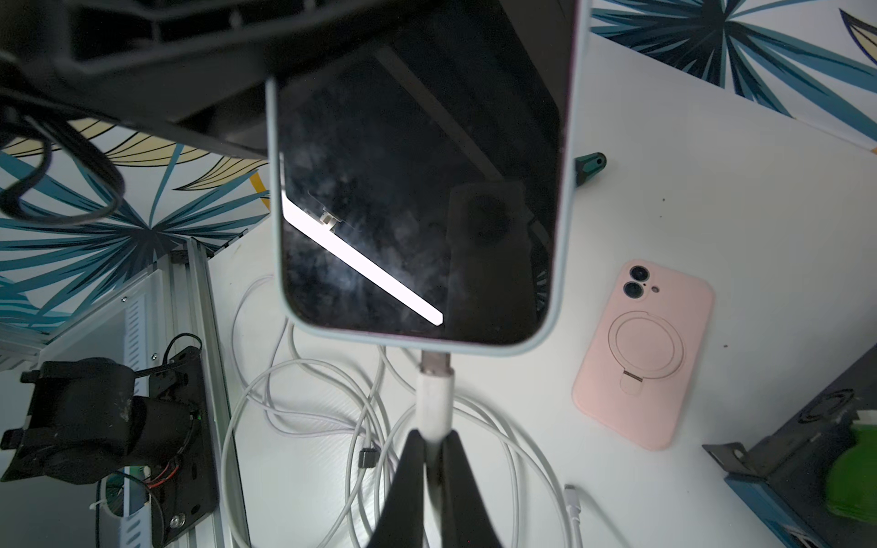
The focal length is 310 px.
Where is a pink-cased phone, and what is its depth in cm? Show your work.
Pixel: (645, 355)
Opposite edges: (616, 431), (670, 269)
Size in the image = sqrt((670 - 616)**2 + (431 - 269)**2) = 171 px
True size ~ 15.4 cm
Distance from the camera = focal length * true size / size in the image = 310 * 15.4 / 171 = 27.9 cm
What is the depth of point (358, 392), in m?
0.327
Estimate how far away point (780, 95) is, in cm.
35.5
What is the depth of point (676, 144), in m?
0.365
